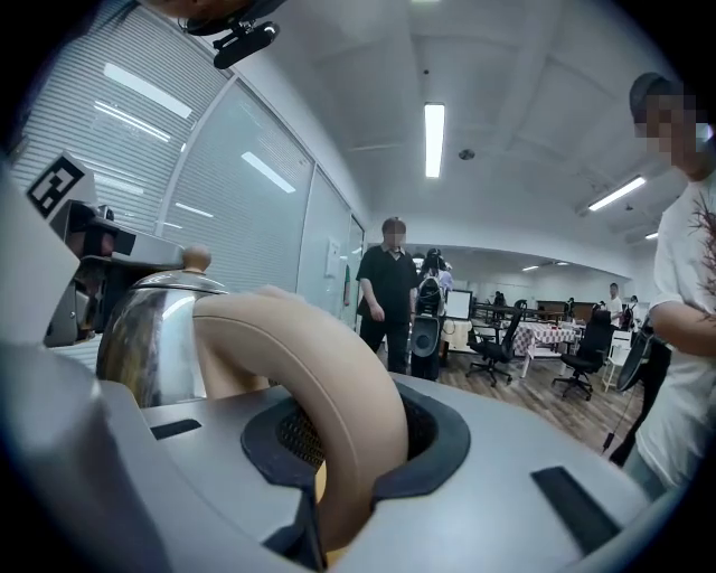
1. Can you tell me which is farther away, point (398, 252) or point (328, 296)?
Point (328, 296)
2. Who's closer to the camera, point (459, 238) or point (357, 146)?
Point (357, 146)
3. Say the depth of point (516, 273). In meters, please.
3.80 m
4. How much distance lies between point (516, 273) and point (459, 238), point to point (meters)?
2.62 m
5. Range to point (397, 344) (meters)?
1.52 m
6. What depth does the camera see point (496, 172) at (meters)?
2.39 m
